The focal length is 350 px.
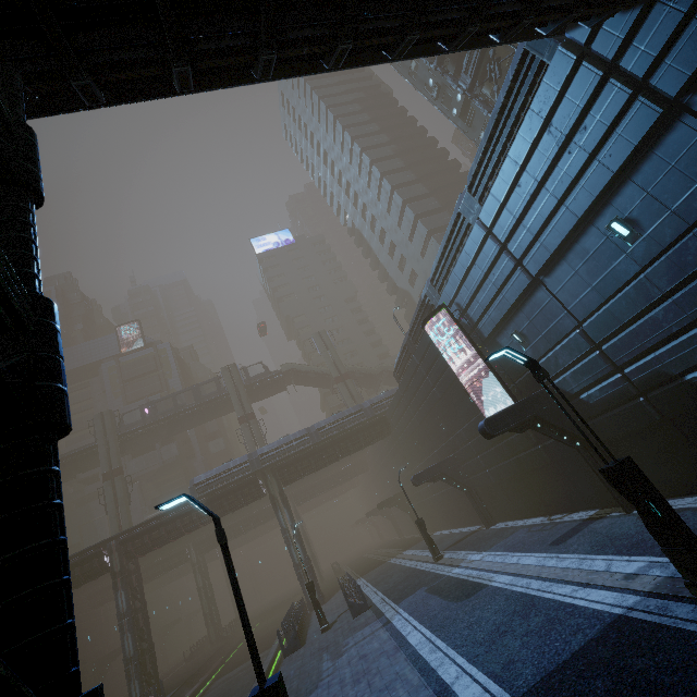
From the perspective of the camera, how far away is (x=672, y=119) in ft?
26.8

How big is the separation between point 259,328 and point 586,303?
6179 centimetres

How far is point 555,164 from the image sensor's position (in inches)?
434

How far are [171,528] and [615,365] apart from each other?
33886 millimetres

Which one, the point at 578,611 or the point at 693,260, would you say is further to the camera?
the point at 693,260

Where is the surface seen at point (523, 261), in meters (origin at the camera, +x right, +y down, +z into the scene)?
(6.67, -3.30, 13.29)

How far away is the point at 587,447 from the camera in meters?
13.2

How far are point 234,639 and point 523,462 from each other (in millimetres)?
44807

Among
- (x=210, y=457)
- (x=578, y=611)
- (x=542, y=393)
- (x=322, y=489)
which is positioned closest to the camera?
(x=578, y=611)

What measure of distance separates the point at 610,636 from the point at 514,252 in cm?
1156

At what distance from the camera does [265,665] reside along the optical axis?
68.3 ft

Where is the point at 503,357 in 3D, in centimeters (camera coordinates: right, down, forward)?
(738, 44, 1658)

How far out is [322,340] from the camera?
172ft

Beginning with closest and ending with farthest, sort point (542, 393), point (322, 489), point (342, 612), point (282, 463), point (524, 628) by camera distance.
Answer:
1. point (524, 628)
2. point (542, 393)
3. point (342, 612)
4. point (282, 463)
5. point (322, 489)

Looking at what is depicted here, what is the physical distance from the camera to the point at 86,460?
45.2 metres

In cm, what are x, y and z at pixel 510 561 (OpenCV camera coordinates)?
(656, 863, 1413)

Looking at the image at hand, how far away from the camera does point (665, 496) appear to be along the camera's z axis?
11.7 m

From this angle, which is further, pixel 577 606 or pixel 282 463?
pixel 282 463

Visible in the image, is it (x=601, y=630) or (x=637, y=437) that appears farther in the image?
(x=637, y=437)

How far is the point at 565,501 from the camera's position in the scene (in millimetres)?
16234

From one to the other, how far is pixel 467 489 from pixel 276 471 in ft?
58.9

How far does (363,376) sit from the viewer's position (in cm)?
5262

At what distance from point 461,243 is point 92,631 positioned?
2339 inches
